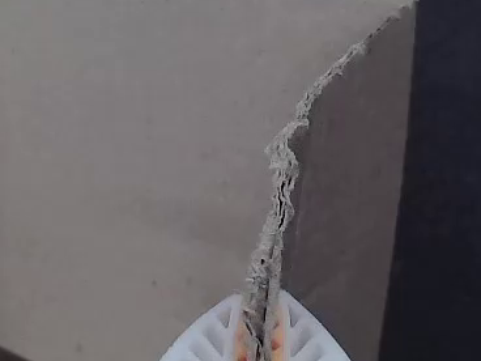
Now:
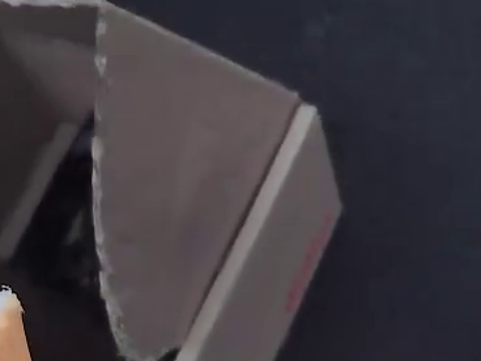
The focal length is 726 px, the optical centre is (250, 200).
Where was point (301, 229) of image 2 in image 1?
out of view
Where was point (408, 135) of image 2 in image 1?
out of view
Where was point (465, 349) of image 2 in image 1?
out of view
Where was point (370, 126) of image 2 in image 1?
out of view
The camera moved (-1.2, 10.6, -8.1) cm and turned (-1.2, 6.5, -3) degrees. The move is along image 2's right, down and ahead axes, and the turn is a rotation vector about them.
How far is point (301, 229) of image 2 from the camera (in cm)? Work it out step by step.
Match in image 1: out of view, so can't triangulate
Depth ≈ 28.8 cm
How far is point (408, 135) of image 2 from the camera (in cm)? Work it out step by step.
Match in image 1: out of view, so can't triangulate
Depth ≈ 34.9 cm
